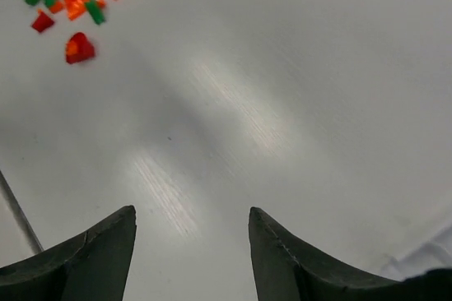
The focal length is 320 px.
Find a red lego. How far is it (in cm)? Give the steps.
Position in the image: (79, 48)
Edges: (73, 35), (82, 60)
Apparent span = sqrt((82 - 73)^2 + (60 - 35)^2) = 27 px
Real span: about 4.0 cm
Depth = focal length * real span / apparent span = 320 * 4.0 / 27 = 47.4 cm
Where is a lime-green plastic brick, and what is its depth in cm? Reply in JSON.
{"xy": [92, 7], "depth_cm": 48.7}
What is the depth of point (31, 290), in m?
0.061
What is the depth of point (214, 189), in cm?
41.1
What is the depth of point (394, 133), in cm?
35.9
